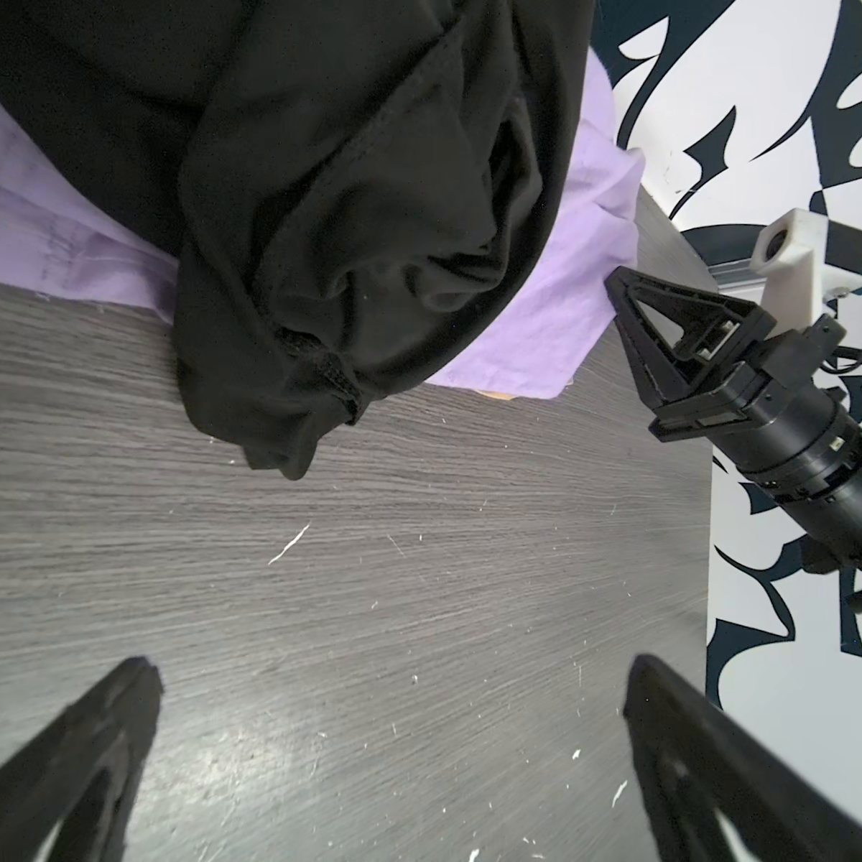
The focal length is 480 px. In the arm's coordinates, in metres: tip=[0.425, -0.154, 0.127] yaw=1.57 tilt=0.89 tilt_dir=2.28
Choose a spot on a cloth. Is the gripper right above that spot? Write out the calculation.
Cloth: pixel (537, 329)
Going straight down, the gripper lands at: (168, 580)
Error right in the image ~ 0.199 m
Error up in the image ~ 0.111 m
Image right, in the arm's axes = (cos(yaw), sin(yaw)) = (cos(1.57), sin(1.57)) = (0.001, 1.000)
Image up, in the arm's axes = (-sin(yaw), cos(yaw)) = (-1.000, 0.001)
Move = error right * image right + error up * image up = 0.199 * (0.001, 1.000) + 0.111 * (-1.000, 0.001) = (-0.111, 0.199) m
Target = tip + move = (0.425, -0.154) + (-0.111, 0.199) = (0.314, 0.045) m
Distance to move = sqrt((-0.111)**2 + 0.199**2) = 0.228 m
Lined up (within 0.02 m)? 0.228 >= 0.02, so no
